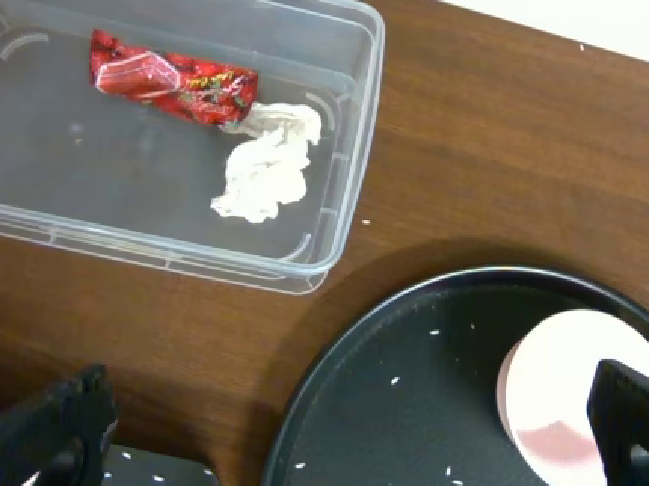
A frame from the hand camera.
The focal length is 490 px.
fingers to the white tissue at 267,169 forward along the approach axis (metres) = 0.269
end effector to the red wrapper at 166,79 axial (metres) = 0.318
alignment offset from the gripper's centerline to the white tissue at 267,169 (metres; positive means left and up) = 0.066, -0.057
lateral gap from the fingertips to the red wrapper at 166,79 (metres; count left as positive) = 0.149
